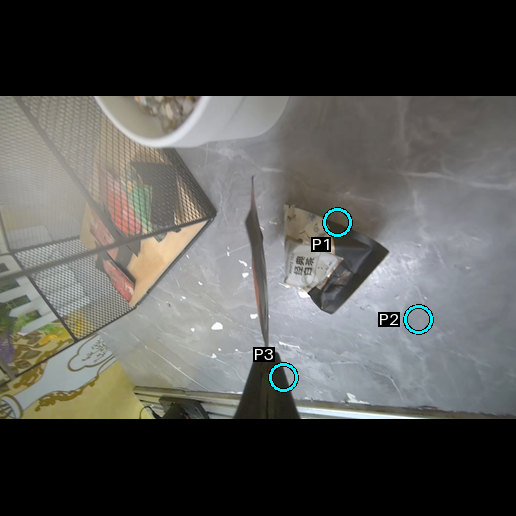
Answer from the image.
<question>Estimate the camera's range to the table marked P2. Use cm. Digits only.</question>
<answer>14.1</answer>
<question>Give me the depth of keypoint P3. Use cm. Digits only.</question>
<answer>7.4</answer>
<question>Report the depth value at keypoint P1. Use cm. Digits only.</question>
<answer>14.1</answer>
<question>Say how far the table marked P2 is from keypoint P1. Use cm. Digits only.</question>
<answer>9.5</answer>
